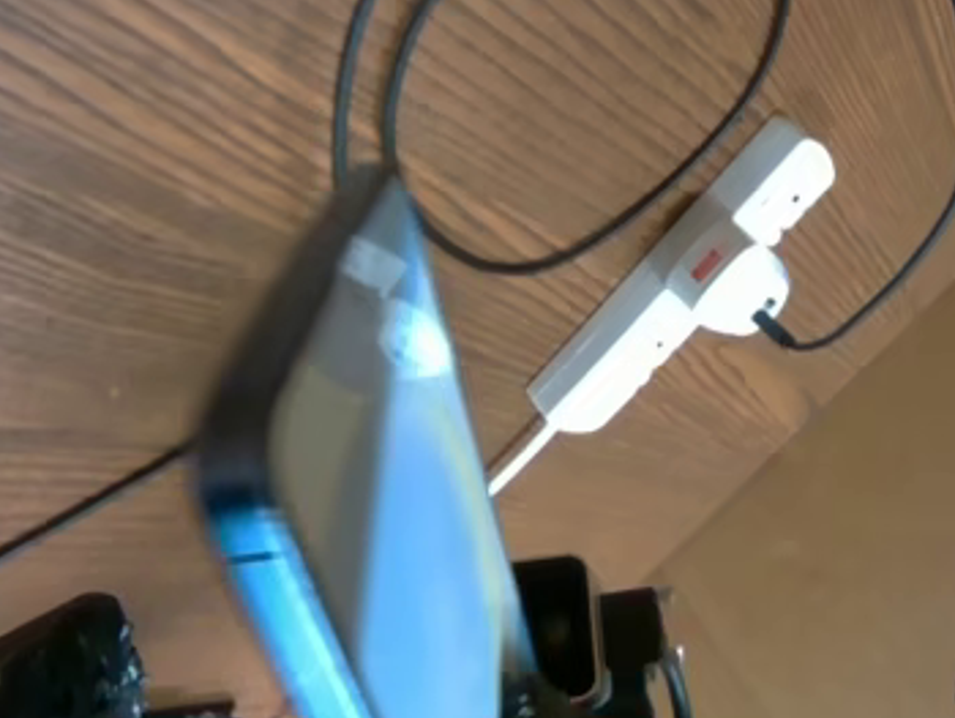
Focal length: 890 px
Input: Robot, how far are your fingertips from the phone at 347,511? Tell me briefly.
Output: Distance from the claw tips to the phone at 347,511 is estimated at 2.7 cm.
